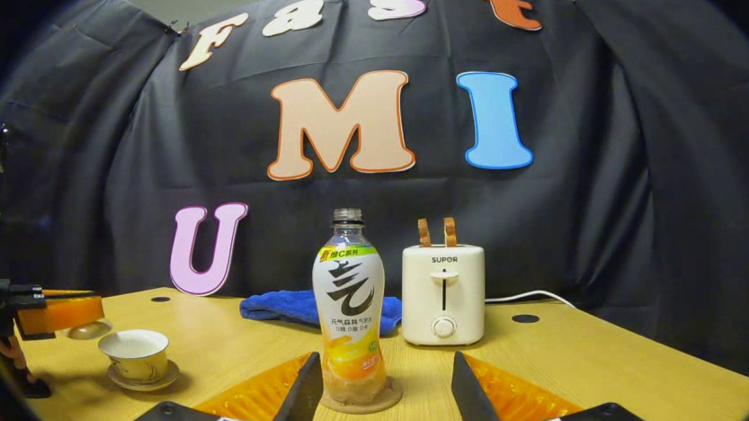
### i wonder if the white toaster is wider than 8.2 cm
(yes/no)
yes

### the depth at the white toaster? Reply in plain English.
That's 41.1 cm.

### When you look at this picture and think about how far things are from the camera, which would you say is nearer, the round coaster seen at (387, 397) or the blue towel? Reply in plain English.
It's the round coaster.

